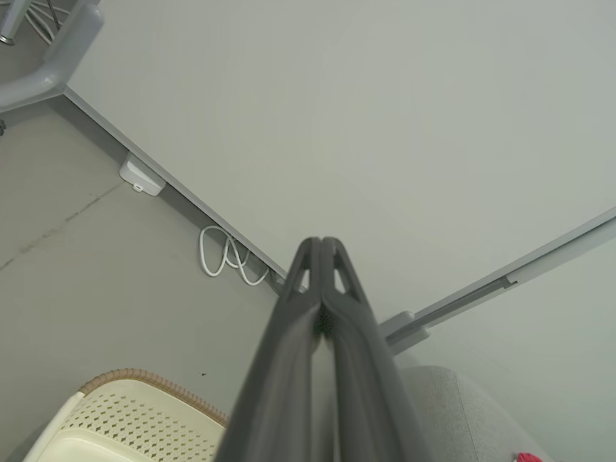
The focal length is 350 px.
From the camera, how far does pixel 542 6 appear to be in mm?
523

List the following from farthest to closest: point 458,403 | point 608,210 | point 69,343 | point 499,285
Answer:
1. point 499,285
2. point 608,210
3. point 458,403
4. point 69,343

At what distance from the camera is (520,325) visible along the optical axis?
0.906 m

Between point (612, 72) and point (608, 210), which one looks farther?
point (608, 210)

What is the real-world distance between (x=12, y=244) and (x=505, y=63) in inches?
33.79

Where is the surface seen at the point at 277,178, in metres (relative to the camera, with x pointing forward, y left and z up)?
(0.753, 0.064, 0.114)

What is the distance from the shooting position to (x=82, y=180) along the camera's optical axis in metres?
0.697

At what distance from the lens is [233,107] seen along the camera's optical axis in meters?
0.679

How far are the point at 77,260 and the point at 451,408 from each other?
692 millimetres

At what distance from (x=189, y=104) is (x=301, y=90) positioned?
0.223m

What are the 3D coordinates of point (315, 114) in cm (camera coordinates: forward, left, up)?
(67.0, -1.7, 22.6)

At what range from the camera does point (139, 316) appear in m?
0.628

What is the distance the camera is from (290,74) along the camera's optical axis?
0.634m

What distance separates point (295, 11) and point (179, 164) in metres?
0.389

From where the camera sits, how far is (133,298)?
0.638m

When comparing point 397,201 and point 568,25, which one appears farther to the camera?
point 397,201

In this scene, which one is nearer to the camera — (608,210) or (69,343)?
(69,343)

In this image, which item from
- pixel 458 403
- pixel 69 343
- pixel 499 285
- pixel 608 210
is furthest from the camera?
pixel 499 285

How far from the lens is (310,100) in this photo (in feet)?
2.151

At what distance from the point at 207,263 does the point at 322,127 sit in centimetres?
40.5

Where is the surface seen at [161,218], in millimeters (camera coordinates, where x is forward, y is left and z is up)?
(795, 325, 29)

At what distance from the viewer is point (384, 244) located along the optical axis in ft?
2.682

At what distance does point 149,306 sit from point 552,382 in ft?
3.781
